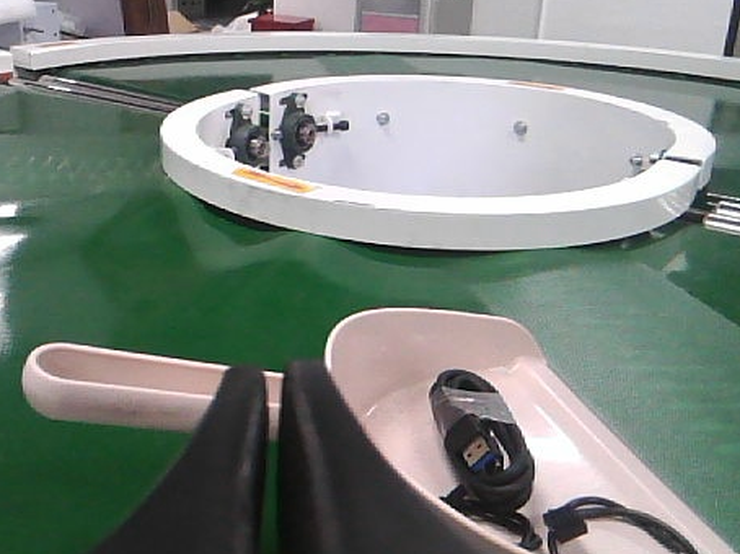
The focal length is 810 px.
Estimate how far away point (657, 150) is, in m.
0.89
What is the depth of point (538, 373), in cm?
46.1
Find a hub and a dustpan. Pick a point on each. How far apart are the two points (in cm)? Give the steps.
Hub: pixel (444, 162), depth: about 116.2 cm
Dustpan: pixel (427, 365), depth: about 44.8 cm
Offset across the image: about 22.6 cm
Depth offset = 116.2 - 44.8 = 71.4 cm
Straight-line distance = sqrt(offset across the image^2 + depth offset^2) = sqrt(22.6^2 + 71.4^2) = 74.9 cm
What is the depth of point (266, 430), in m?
0.10
